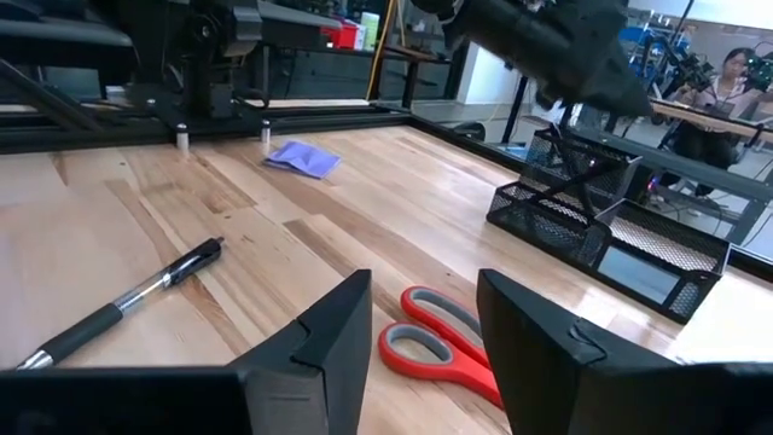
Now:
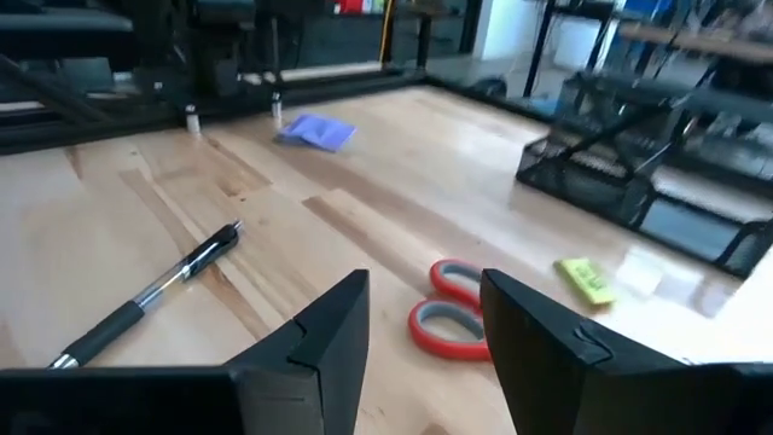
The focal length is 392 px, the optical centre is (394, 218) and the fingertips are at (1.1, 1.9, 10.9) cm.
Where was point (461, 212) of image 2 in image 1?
[435, 244]
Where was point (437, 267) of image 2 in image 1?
[408, 293]
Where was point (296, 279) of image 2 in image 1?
[276, 297]
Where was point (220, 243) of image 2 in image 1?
[202, 255]
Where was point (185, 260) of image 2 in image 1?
[166, 269]
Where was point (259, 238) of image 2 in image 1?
[240, 254]
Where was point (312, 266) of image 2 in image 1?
[291, 285]
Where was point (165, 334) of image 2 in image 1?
[143, 338]
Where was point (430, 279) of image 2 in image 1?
[401, 304]
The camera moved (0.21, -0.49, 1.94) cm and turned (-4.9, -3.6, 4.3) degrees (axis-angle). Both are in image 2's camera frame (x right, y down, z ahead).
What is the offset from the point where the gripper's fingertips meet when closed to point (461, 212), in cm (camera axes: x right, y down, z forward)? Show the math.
Match in image 1: (435, 244)
Lens distortion: small
Without the rotation = (435, 244) rotated by (4.9, 3.6, -4.3) degrees = (461, 206)
Shift in y = 206 - 212 = -6 px, too small to triangulate
Depth ≈ 34.6 cm
Right of the camera = (x - centre x) · depth / focal length = (461 - 394) · 34.6 / 392 = 5.9 cm
Down from the camera = (y - centre y) · depth / focal length = (212 - 218) · 34.6 / 392 = -0.5 cm
From the fingertips = (right, down, depth) - fingertips = (5.9, -0.5, 34.6) - (1.1, 1.9, 10.9) = (4.8, -2.4, 23.7) cm
Between the fingers? no
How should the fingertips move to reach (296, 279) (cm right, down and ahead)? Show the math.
Match in image 1: (276, 297)
Lens distortion: small, but the parallax is too slight for a reliable depth
Depth ≈ 25.4 cm
Right of the camera = (x - centre x) · depth / focal length = (296 - 394) · 25.4 / 392 = -6.3 cm
Down from the camera = (y - centre y) · depth / focal length = (279 - 218) · 25.4 / 392 = 4.0 cm
From the fingertips = (right, down, depth) - fingertips = (-6.3, 4.0, 25.4) - (1.1, 1.9, 10.9) = (-7.4, 2.1, 14.5) cm
Between the fingers? no
